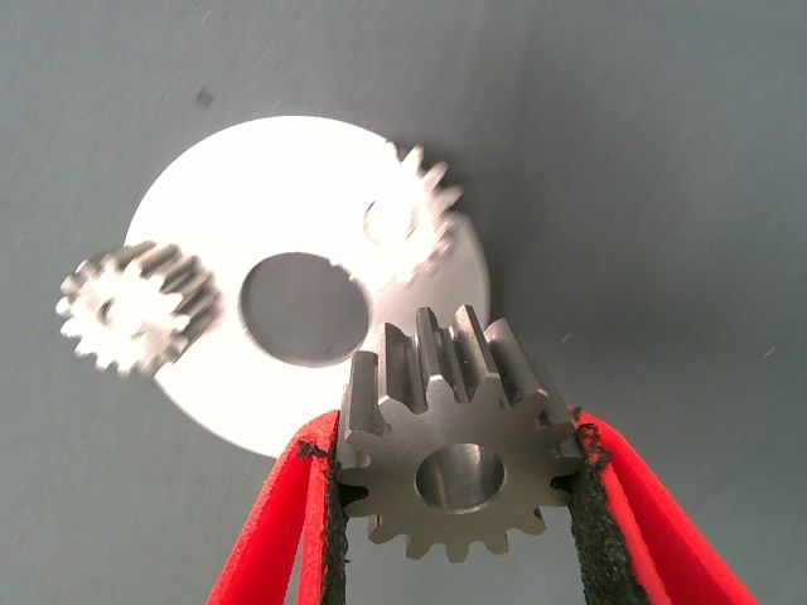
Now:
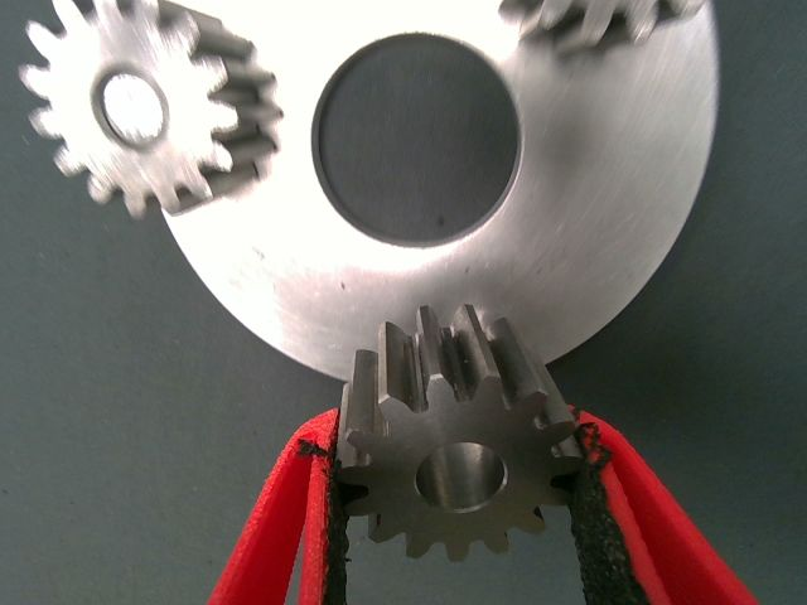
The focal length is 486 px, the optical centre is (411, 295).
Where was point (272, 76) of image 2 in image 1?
[212, 273]
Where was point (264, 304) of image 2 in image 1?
[213, 407]
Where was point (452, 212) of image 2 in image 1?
[335, 345]
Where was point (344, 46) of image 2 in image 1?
[256, 256]
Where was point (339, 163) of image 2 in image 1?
[259, 317]
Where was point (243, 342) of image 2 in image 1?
[201, 428]
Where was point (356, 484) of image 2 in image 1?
on the gripper
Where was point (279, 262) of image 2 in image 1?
[222, 381]
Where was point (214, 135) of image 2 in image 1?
[175, 332]
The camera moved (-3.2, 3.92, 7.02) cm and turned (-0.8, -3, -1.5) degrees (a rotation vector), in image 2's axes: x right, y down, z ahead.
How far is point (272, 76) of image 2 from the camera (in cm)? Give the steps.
Match in image 1: (212, 273)
Lens distortion: small
Corrected for the turn = (212, 273) rotated by (0.8, 3, 1.5) degrees = (242, 262)
Shift in y = 262 - 76 = 186 px
Pixels from centre = 262 - 295 = -33 px
Depth = (focal length * move down - pixels from centre * move ahead) / shift = (486 * 3.92 - (-33) * 7.02) / 186 = (1905.12 - (-231.66)) / 186 = 2136.78 / 186 = 11.5 cm
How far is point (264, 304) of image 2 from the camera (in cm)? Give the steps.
Match in image 1: (213, 407)
Lens distortion: small
Corrected for the turn = (213, 407) rotated by (0.8, 3, 1.5) degrees = (240, 393)
Shift in y = 393 - 304 = 89 px
Pixels from centre = 393 - 295 = 98 px
Depth = (focal length * move down - pixels from centre * move ahead) / shift = (486 * 3.92 - 98 * 7.02) / 89 = (1905.12 - 687.96) / 89 = 1217.16 / 89 = 13.7 cm
